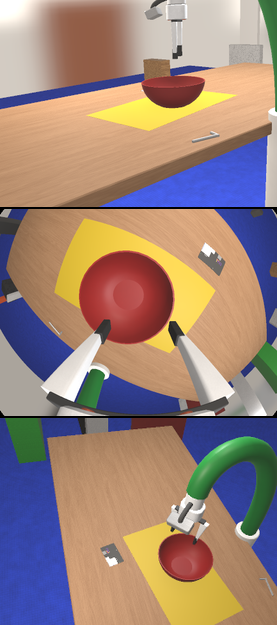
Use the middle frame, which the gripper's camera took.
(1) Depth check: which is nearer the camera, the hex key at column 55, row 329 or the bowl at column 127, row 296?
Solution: The bowl, by the look of it.
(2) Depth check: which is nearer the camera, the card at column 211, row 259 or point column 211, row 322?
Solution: The card at column 211, row 259, by the look of it.
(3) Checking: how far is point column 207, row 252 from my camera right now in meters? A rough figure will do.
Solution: I'd say 0.20 meters.
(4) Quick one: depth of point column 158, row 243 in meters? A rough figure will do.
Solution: Roughly 0.21 meters.
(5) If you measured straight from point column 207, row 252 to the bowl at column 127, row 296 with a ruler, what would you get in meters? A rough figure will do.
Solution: Just about 0.24 meters.
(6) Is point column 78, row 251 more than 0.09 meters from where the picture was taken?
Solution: yep
